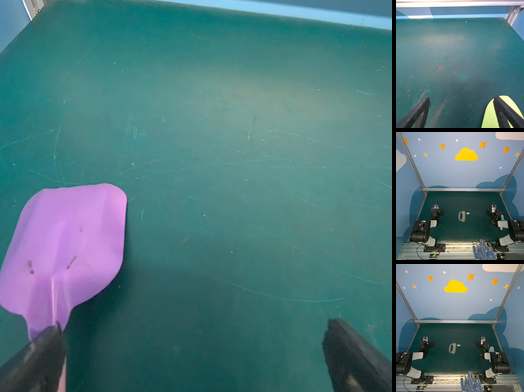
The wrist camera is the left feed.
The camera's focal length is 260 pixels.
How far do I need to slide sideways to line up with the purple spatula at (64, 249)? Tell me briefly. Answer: That's 0.074 m left.
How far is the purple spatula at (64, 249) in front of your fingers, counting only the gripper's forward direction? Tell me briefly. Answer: About 0.064 m along the axis.
